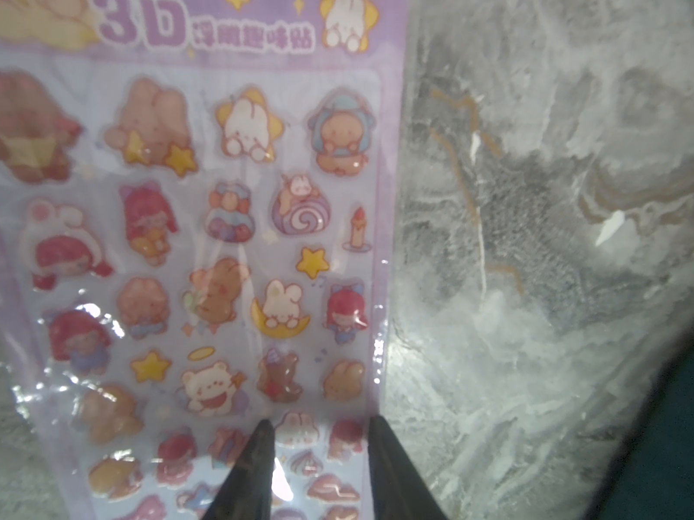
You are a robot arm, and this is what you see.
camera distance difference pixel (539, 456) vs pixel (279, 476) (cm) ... 4
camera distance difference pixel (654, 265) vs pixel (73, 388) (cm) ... 5
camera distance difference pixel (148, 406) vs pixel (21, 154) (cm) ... 2
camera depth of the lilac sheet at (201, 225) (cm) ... 7
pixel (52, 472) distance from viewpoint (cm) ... 8
